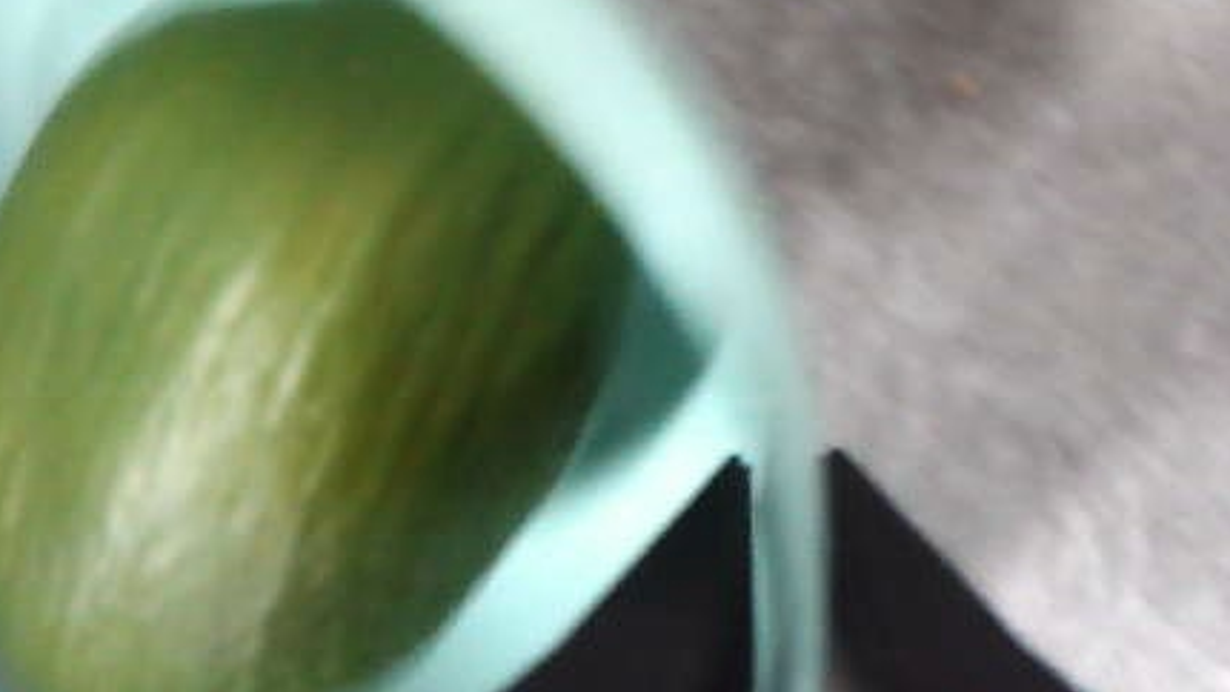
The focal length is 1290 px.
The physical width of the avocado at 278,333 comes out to 5 cm.
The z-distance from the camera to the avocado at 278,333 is 11 cm.
